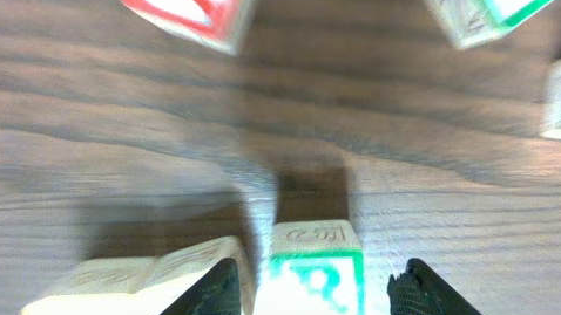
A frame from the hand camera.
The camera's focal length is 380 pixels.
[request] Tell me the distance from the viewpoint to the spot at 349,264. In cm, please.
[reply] 11.8 centimeters.
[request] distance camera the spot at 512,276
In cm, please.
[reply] 15.1 centimeters.
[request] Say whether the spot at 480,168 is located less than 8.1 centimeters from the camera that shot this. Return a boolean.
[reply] False
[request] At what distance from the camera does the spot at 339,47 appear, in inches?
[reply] 5.5 inches.
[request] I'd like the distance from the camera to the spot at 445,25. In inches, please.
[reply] 5.4 inches.
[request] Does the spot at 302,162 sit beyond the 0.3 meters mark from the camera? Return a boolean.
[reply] False
